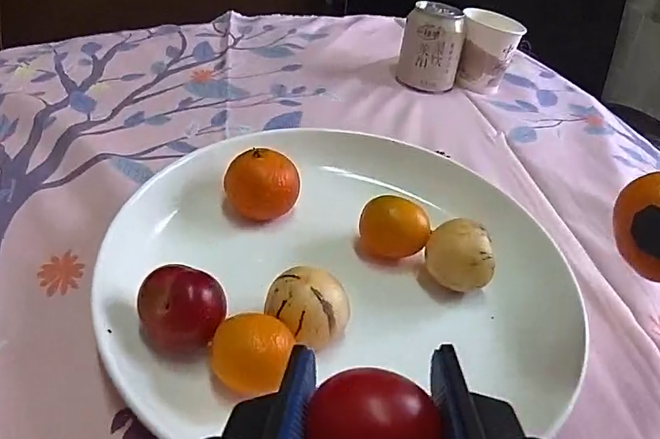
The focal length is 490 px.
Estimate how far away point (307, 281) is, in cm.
22.1
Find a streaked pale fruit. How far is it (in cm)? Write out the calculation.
Location: (307, 304)
Edge pixels: (278, 276), (343, 331)
Apparent size = sqrt((343 - 278)**2 + (331 - 276)**2) = 85 px
Actual size ~ 3.9 cm
Depth = focal length * actual size / apparent size = 490 * 3.9 / 85 = 22.5 cm
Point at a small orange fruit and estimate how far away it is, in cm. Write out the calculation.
Location: (394, 227)
Edge pixels: (357, 227), (430, 230)
Apparent size = sqrt((430 - 357)**2 + (230 - 227)**2) = 73 px
Actual size ~ 4.1 cm
Depth = focal length * actual size / apparent size = 490 * 4.1 / 73 = 27.5 cm
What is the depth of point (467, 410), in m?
0.090
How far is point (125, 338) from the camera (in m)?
0.195
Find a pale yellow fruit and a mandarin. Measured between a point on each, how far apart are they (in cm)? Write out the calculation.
Pale yellow fruit: at (459, 255), depth ~ 25.8 cm
Mandarin: at (261, 183), depth ~ 27.5 cm
Gap in the image plane ~ 11.7 cm
Depth gap = 27.5 - 25.8 = 1.7 cm
Straight-line distance = sqrt(gap in the image plane**2 + depth gap**2) = sqrt(11.7**2 + 1.7**2) = 11.8 cm
